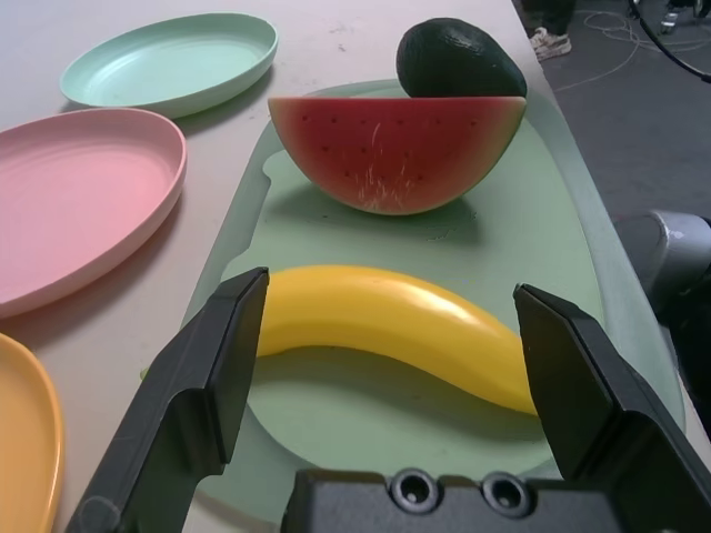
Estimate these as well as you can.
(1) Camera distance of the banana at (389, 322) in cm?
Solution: 18.3 centimetres or so.
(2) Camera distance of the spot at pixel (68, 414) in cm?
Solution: 20.8 centimetres or so.
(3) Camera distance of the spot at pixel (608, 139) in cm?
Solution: 159.1 centimetres or so.
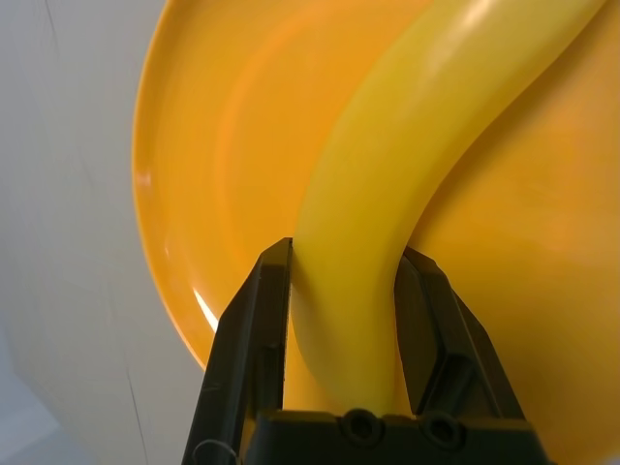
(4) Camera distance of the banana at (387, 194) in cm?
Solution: 10.0 centimetres or so.
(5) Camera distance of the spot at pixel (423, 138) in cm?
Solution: 9.4 centimetres or so.
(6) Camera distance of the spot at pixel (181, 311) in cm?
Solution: 20.1 centimetres or so.
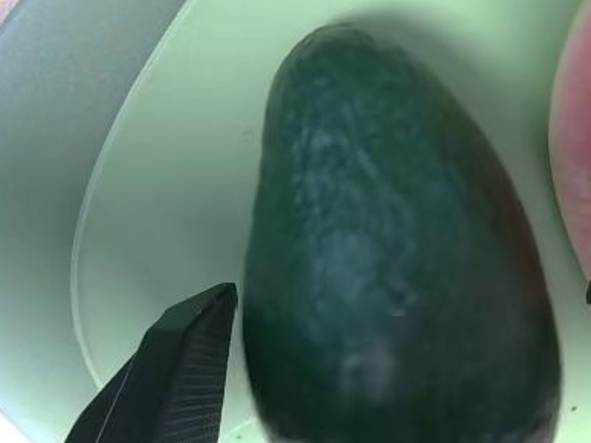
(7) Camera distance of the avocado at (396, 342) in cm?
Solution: 10.0 centimetres or so.
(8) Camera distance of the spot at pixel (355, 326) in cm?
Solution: 10.1 centimetres or so.
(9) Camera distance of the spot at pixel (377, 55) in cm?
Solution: 10.9 centimetres or so.
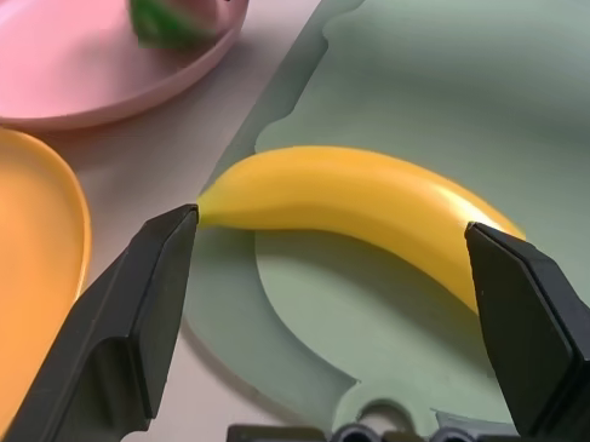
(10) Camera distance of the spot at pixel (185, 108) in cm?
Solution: 29.1 centimetres or so.
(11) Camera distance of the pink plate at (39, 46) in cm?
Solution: 33.6 centimetres or so.
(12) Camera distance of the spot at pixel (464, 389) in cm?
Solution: 17.5 centimetres or so.
